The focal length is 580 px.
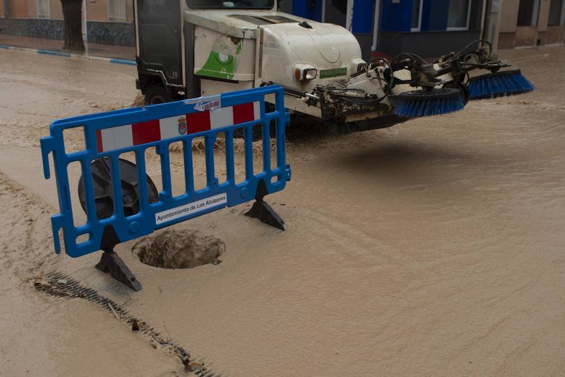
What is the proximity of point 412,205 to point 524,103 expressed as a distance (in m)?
6.11

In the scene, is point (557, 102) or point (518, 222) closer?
point (518, 222)

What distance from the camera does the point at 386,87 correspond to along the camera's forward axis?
19.2 feet

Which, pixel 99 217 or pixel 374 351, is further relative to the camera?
pixel 99 217

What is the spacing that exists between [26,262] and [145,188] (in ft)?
3.49

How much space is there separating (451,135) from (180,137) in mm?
4871

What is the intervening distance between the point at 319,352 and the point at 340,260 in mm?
1102

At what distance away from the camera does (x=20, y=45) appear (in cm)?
2077

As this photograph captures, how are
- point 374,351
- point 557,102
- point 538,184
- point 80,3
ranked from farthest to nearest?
point 80,3 → point 557,102 → point 538,184 → point 374,351

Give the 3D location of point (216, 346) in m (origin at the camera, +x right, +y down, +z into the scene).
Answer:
(-0.35, 0.83, 3.10)

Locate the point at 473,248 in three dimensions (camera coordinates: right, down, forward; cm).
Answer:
(138, 43, 429)

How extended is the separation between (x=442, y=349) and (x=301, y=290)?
942mm

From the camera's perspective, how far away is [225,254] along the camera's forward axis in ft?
13.8

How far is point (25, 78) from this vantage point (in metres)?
12.2

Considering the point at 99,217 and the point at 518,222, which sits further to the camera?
the point at 518,222

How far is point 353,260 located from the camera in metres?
4.07

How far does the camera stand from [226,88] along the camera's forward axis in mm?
6739

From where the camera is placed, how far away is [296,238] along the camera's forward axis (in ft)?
14.6

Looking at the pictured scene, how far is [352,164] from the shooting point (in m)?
6.36

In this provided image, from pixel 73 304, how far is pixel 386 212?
104 inches

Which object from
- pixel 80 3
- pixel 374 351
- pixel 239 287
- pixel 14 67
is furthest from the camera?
pixel 80 3

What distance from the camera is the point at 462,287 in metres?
3.73

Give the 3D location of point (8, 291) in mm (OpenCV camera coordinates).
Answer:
(-1718, 646, 3610)
